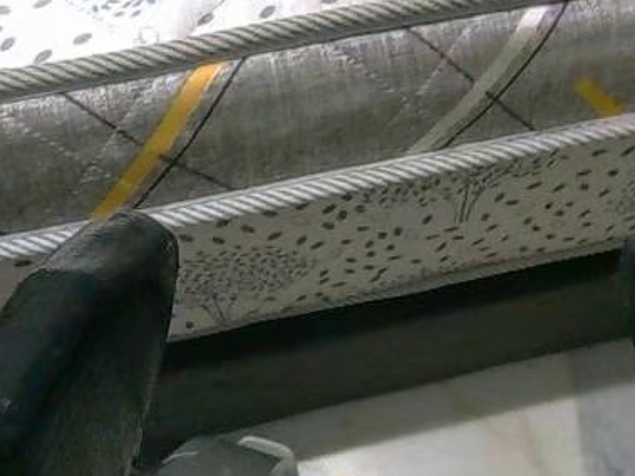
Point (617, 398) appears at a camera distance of 24.5 in.
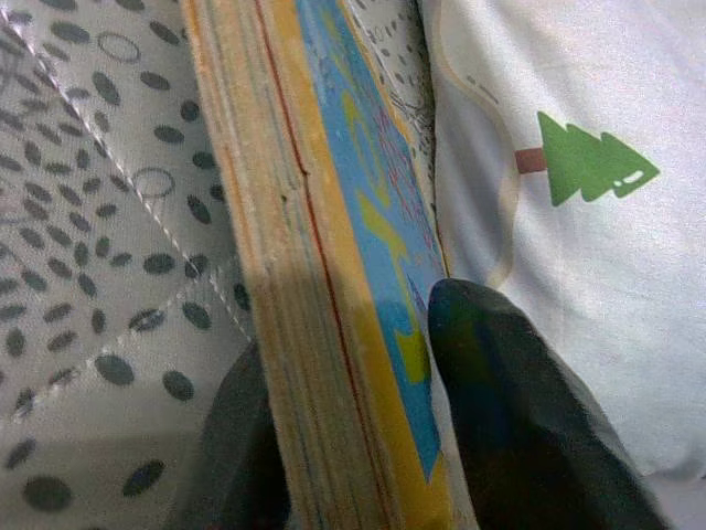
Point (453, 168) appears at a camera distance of 10.0 in.
